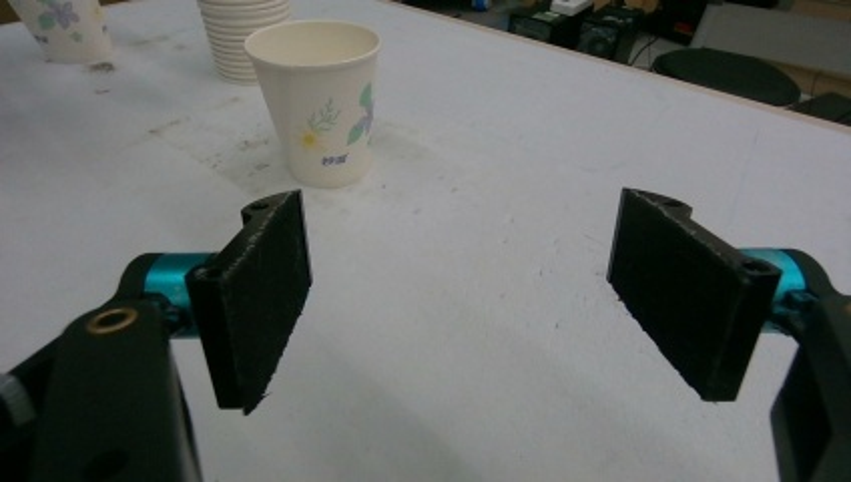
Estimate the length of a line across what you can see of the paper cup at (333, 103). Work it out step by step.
True size ≈ 5.7 cm
Opposite edges: (267, 103), (372, 103)
Apparent size = 372 − 267 = 105 px
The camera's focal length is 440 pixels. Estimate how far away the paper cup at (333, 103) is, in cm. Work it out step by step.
Distance from the camera = focal length × true size ÷ apparent size = 440 × 5.7 ÷ 105 = 23.9 cm
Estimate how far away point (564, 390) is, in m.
0.179
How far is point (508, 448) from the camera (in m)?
0.161
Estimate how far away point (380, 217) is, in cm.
25.3
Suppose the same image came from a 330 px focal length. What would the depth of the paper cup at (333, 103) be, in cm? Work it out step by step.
Distance from the camera = focal length × true size ÷ apparent size = 330 × 5.7 ÷ 105 = 17.9 cm
